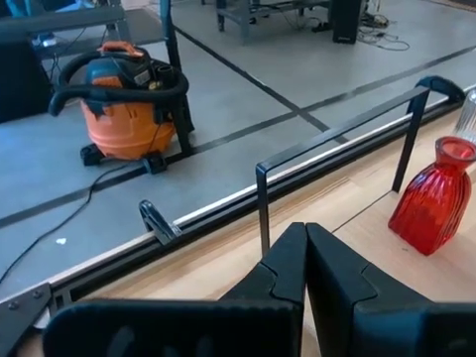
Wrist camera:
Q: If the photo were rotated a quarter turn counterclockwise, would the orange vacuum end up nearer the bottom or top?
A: bottom
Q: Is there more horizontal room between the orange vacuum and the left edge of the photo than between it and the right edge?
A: no
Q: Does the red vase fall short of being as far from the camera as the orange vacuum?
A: yes
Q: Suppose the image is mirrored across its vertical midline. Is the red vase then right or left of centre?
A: left
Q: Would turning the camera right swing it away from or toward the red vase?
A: toward
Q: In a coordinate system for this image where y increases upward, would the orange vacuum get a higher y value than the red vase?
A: yes
